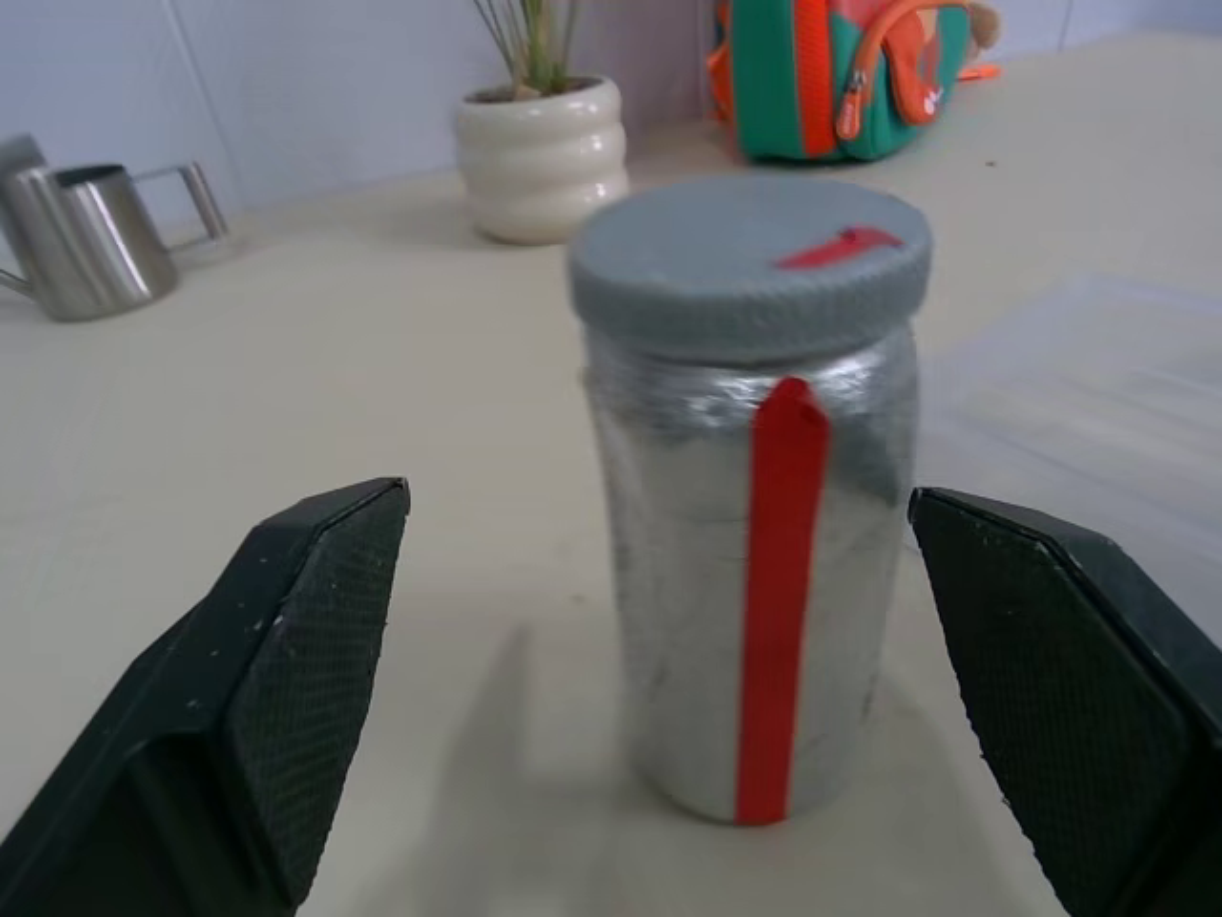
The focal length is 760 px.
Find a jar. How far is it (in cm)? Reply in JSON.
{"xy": [751, 516], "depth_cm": 8.9}
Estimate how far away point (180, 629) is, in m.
0.065
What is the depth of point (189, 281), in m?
0.443
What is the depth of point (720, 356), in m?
0.080
